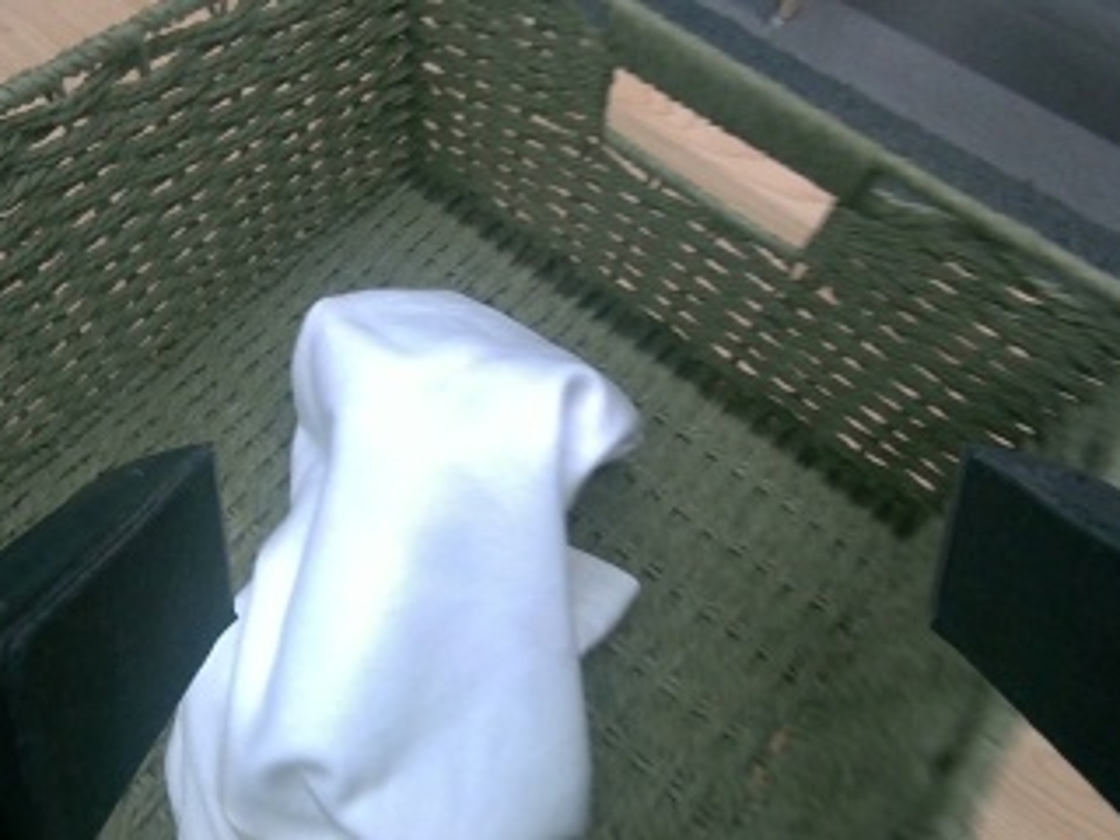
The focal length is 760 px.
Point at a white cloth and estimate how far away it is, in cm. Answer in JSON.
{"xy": [428, 579], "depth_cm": 18.5}
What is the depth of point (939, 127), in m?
1.284
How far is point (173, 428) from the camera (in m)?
0.270
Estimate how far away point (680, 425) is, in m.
0.285
